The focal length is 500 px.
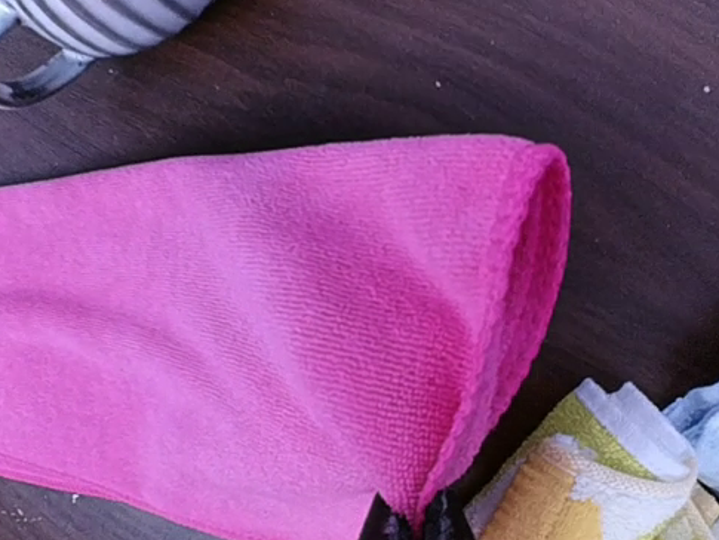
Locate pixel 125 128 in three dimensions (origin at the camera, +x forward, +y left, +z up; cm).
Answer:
(18.9, 9.9, 5.7)

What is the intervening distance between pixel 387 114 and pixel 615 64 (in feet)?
0.279

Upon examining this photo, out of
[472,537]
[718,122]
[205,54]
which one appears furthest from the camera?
[205,54]

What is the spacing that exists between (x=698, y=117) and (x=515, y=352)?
114mm

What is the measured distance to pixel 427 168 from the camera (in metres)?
0.133

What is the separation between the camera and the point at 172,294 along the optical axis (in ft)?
0.579

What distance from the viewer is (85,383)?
189 millimetres

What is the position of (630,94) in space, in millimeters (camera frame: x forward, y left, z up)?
(152, -95, 62)

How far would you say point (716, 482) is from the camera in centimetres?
13.3

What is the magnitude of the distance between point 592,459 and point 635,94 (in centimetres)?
12.4

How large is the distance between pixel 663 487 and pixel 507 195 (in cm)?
9.4

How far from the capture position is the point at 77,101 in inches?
7.63

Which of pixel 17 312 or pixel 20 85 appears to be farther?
pixel 17 312

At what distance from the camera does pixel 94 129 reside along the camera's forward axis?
192mm

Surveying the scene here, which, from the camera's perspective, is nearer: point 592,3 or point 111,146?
point 592,3

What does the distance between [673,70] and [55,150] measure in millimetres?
260

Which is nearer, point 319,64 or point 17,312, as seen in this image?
point 319,64

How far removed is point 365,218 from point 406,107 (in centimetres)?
5.1

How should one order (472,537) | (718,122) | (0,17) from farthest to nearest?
(718,122), (0,17), (472,537)

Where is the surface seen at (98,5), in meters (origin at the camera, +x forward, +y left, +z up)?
(0.128, 0.084, 0.081)

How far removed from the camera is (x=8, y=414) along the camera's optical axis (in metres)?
0.202

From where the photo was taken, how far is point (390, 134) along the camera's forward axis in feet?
0.552

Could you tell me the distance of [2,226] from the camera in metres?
0.197
